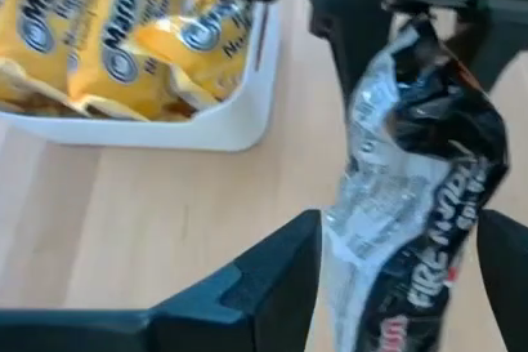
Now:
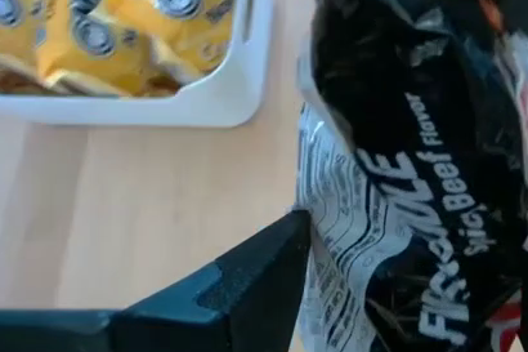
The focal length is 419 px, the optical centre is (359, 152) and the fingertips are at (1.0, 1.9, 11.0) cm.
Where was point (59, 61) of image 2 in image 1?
[88, 87]
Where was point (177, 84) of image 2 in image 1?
[190, 110]
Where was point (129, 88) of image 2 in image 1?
[146, 112]
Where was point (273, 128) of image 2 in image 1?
[277, 153]
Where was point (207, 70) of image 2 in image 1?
[221, 98]
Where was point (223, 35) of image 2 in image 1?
[237, 67]
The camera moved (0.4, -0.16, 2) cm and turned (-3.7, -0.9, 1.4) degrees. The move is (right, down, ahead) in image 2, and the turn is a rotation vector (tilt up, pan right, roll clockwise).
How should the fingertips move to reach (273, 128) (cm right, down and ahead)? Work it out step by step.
In image 1: (277, 153)
Lens distortion: small, but the parallax is too slight for a reliable depth
Depth by eye ≈ 29.5 cm
Right of the camera = (x - centre x) × depth / focal length = (273 - 359) × 29.5 / 419 = -6.1 cm
Down from the camera = (y - centre y) × depth / focal length = (128 - 152) × 29.5 / 419 = -1.7 cm
Offset = (right, down, depth) - fingertips = (-6.1, -1.7, 29.5) - (1.0, 1.9, 11.0) = (-7.1, -3.6, 18.5) cm
Is that point where the fingertips would close? no
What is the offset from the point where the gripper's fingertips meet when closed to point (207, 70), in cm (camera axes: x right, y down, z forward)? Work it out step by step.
In image 1: (221, 98)
Lens distortion: small
Without the rotation = (221, 98) rotated by (3.7, 0.9, -1.4) degrees = (225, 74)
Shift in x = 225 - 207 = 18 px
Pixels from centre = 225 - 359 = -134 px
Depth = (focal length × move right - pixels from centre × move ahead) / shift = (419 × 0.4 - (-134) × 2) / 18 = (167.6 - (-268)) / 18 = 435.6 / 18 = 24.2 cm
Right of the camera = (x - centre x) × depth / focal length = (207 - 359) × 24.2 / 419 = -8.8 cm
Down from the camera = (y - centre y) × depth / focal length = (70 - 152) × 24.2 / 419 = -4.7 cm
Offset = (right, down, depth) - fingertips = (-8.8, -4.7, 24.2) - (1.0, 1.9, 11.0) = (-9.8, -6.6, 13.2) cm
Is that point where the fingertips would close? no
